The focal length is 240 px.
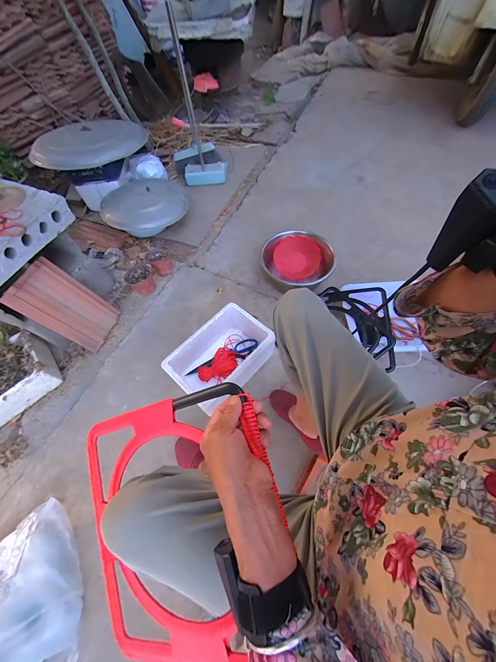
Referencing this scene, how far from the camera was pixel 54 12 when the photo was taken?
155.9 centimetres

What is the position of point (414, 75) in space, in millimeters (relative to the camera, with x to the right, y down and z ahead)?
(1157, -1776, 1683)

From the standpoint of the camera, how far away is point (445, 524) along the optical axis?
0.187 meters

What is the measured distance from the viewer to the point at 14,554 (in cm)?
57.7

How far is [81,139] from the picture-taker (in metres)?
1.342

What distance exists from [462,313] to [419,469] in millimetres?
164

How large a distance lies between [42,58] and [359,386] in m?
2.730

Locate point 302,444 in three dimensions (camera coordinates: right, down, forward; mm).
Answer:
(174, 365, 778)

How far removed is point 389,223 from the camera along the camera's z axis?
123.8 cm

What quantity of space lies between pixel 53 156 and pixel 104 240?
47.8cm

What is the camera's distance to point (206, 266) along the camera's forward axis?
1.219 meters

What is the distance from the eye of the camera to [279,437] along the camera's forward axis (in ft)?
2.604

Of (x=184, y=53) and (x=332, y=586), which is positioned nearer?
(x=332, y=586)

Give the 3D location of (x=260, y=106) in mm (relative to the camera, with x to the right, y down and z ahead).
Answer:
(108, -2006, 2166)

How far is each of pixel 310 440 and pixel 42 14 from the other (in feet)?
9.429

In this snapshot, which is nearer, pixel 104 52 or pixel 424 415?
pixel 424 415

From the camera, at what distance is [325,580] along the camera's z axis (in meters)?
0.293

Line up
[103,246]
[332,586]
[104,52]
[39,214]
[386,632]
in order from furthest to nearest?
[104,52] > [103,246] > [39,214] > [332,586] > [386,632]

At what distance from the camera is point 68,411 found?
888 mm

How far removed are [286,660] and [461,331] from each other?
319 mm

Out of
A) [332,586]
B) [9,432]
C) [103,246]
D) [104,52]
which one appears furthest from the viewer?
[104,52]

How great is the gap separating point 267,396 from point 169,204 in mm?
1107

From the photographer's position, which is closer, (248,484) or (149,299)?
(248,484)
